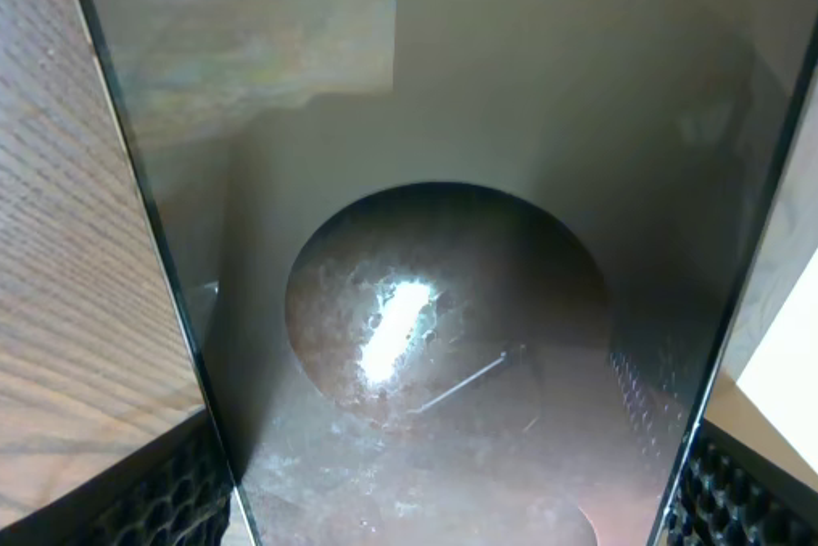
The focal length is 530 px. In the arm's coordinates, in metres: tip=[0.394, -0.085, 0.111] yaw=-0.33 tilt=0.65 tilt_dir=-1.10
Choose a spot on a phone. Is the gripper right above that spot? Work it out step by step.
Phone: pixel (450, 160)
Where the gripper would land: (448, 442)
Error right in the picture: about 0.011 m
Error up in the picture: about 0.047 m
Picture right, in the arm's axes = (cos(yaw), sin(yaw)) = (cos(-0.33), sin(-0.33)) = (0.946, -0.324)
Picture up, in the arm's axes = (-sin(yaw), cos(yaw)) = (0.324, 0.946)
Move = error right * picture right + error up * picture up = 0.011 * (0.946, -0.324) + 0.047 * (0.324, 0.946) = (0.026, 0.041) m
Goal = tip + move = (0.394, -0.085) + (0.026, 0.041) = (0.420, -0.044) m
Length of the move = sqrt(0.026^2 + 0.041^2) = 0.049 m
Lined up (within 0.02 m)? 0.049 >= 0.02, so no
